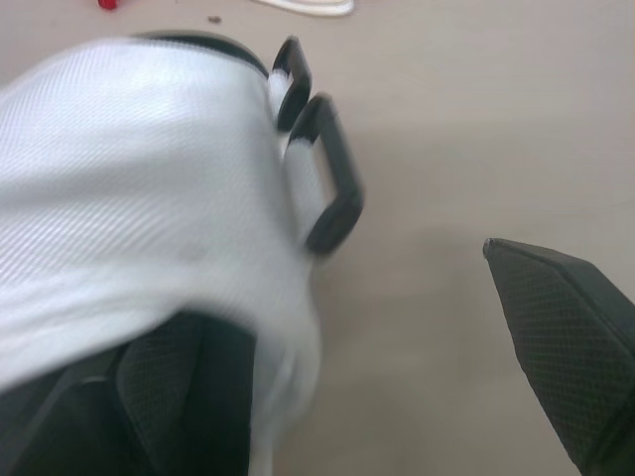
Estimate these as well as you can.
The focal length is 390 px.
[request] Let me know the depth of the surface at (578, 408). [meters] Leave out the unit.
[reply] 0.06
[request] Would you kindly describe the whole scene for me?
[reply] A white, fabric-like item with black loop-shaped pieces on its edge lies on a plain beige surface, partly blurred. Dark, textured gripper fingers show at the lower left and right. Along the top edge there are a small red object, a small dark speck and part of a white curved item.
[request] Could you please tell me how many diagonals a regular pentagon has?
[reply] A regular pentagon has five diagonals.
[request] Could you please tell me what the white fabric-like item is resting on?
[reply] The white fabric-like item is resting on a plain beige surface.
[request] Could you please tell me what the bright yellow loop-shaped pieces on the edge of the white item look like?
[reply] The loop-shaped pieces on the edge of the white item are actually black, not yellow.
